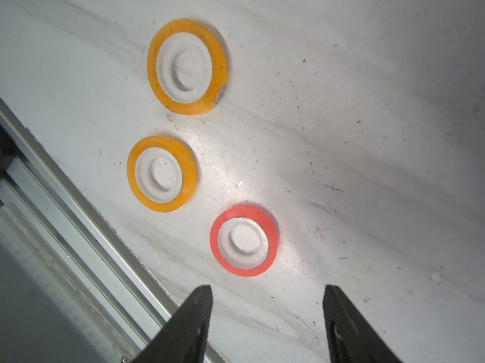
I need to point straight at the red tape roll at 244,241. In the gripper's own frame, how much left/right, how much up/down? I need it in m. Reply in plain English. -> To line the gripper up with the red tape roll at 244,241 in its own frame, it should move 0.020 m to the left and 0.022 m down.
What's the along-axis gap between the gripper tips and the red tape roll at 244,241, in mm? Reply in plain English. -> To be level with the red tape roll at 244,241, the gripper must still advance 60 mm.
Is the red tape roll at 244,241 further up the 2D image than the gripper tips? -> Yes.
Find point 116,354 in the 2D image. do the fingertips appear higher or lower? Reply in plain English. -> The fingertips are higher in the 2D image.
